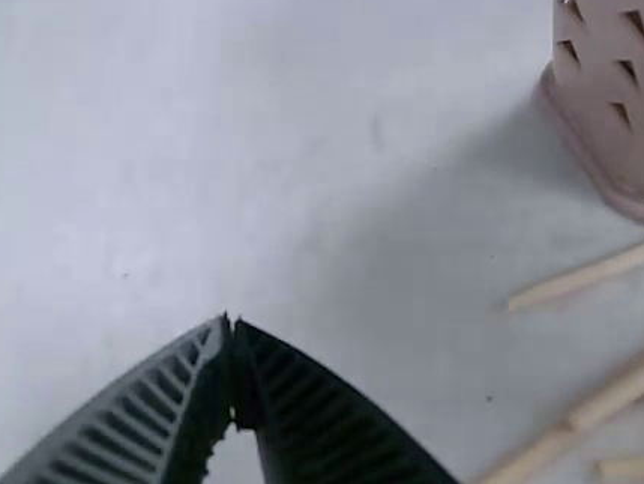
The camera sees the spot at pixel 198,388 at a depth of 0.110 meters.
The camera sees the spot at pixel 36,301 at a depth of 0.235 meters.
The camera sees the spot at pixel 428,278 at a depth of 0.204 meters.
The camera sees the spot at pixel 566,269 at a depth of 0.195 meters.
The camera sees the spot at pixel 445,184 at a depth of 0.218 meters.
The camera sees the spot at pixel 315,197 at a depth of 0.227 meters.
